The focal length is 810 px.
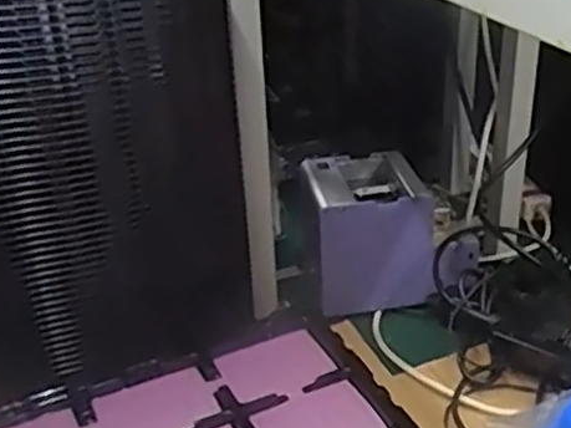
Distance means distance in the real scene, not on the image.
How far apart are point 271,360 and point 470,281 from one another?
258mm

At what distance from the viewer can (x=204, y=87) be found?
71.1 cm

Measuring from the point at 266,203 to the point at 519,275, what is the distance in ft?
0.995

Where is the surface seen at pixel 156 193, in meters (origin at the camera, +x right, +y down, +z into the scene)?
(-0.119, -0.019, 0.774)

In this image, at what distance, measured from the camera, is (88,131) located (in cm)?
70.8

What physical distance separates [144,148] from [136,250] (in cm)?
11.4

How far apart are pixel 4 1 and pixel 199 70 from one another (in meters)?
0.156

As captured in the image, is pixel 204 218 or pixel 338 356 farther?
pixel 204 218

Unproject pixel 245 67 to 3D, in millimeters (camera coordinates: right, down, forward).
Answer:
(-34, -128, 721)

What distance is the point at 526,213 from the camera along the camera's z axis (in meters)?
1.051

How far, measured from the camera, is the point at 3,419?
2.184 ft

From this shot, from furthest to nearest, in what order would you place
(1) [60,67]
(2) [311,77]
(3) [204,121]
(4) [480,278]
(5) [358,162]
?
1. (2) [311,77]
2. (5) [358,162]
3. (4) [480,278]
4. (3) [204,121]
5. (1) [60,67]

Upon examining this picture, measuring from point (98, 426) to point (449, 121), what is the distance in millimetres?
678

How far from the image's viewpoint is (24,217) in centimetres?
75.1

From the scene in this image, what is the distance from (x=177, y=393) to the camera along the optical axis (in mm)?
677

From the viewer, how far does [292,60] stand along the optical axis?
1.362 m

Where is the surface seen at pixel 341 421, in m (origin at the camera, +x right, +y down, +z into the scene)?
(0.045, 0.163, 0.636)

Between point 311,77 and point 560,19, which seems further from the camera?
point 311,77

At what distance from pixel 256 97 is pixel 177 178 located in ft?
0.347

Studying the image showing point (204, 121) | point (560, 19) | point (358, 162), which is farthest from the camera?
point (358, 162)

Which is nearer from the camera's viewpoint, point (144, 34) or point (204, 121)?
point (144, 34)

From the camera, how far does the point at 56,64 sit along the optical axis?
0.653 metres

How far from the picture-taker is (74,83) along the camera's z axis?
67.2 cm
